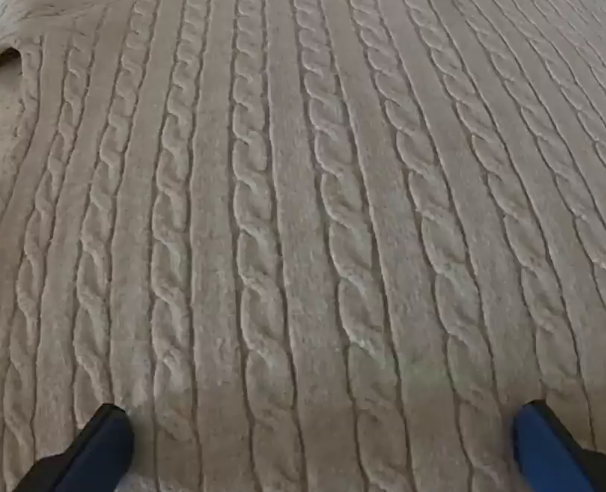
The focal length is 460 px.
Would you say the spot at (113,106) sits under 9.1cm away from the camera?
nope
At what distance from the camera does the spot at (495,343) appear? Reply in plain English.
The distance between the lens and the spot at (495,343) is 11.3cm.
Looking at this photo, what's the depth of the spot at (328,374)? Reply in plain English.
The camera's distance to the spot at (328,374) comes out to 11.1cm.
